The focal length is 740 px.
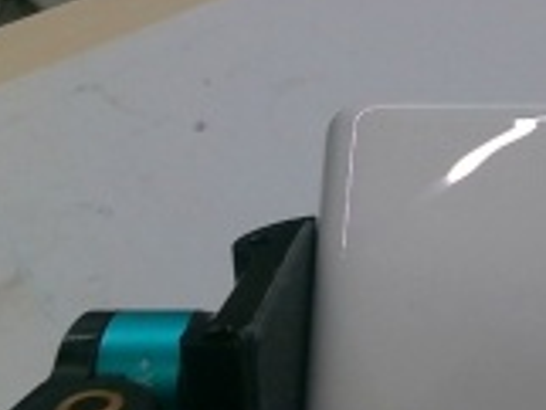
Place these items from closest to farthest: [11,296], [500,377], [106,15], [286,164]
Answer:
[500,377]
[11,296]
[286,164]
[106,15]

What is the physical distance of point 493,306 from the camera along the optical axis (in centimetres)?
7.7

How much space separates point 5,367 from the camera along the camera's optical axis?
0.264 metres

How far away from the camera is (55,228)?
30.9 centimetres

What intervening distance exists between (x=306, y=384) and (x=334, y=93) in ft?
0.904

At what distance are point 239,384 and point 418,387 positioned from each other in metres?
0.020

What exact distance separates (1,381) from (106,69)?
0.177m

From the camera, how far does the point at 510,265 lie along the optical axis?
7.9 centimetres

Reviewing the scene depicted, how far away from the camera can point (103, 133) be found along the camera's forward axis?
1.145 ft

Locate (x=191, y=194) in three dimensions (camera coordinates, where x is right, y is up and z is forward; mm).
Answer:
(-31, 3, 311)

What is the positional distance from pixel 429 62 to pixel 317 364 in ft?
0.964

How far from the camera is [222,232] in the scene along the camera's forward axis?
292 millimetres

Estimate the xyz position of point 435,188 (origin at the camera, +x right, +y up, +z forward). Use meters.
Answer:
(0.019, 0.002, 0.086)

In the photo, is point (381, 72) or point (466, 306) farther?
point (381, 72)

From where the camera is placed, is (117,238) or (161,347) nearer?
(161,347)

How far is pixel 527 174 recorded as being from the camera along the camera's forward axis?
86mm

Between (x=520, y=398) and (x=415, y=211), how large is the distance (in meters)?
0.025

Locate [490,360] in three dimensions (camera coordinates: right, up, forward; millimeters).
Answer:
(23, -16, 74)

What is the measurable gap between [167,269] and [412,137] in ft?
0.663

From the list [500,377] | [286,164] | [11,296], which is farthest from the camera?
[286,164]

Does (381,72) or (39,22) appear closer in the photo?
(381,72)

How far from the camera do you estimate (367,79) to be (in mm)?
350

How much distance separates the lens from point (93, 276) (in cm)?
28.7
